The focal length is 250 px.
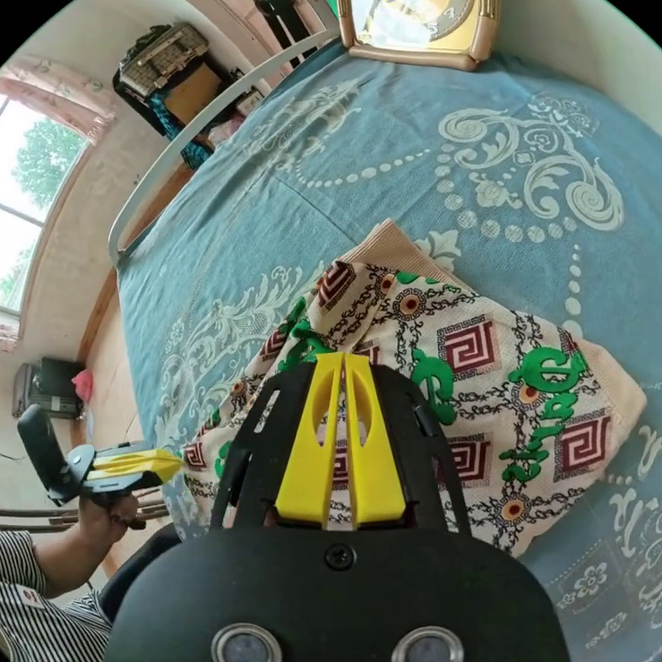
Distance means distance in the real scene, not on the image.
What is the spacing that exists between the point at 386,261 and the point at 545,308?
159mm

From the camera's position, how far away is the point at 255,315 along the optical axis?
0.33 meters

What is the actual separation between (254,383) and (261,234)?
235mm

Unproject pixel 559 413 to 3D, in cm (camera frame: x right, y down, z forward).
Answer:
(17.9, 5.9, 13.7)

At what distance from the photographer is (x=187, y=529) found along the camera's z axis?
0.27m

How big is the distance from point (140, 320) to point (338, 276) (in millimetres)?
527

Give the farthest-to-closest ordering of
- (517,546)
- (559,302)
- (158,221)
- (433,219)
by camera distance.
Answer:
(158,221)
(433,219)
(559,302)
(517,546)

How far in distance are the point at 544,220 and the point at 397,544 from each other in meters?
0.32

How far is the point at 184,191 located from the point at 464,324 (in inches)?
30.14

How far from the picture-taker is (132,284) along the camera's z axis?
579 mm

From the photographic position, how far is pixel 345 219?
12.25 inches

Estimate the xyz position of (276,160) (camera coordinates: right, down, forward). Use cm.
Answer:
(-10.6, -33.0, 42.1)

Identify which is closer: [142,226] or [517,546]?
[517,546]

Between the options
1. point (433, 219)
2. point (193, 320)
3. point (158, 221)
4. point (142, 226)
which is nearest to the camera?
point (433, 219)

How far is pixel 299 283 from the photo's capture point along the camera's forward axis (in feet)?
1.03

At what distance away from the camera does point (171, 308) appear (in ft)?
1.44

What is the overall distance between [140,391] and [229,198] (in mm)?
433

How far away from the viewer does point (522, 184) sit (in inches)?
8.52

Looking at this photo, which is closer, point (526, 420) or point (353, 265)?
point (526, 420)

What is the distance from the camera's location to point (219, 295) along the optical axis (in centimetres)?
37.8

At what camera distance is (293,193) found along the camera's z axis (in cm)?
37.1

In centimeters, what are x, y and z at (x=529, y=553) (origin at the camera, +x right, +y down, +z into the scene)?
(17.3, 18.5, 11.4)

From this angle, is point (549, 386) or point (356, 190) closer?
point (549, 386)
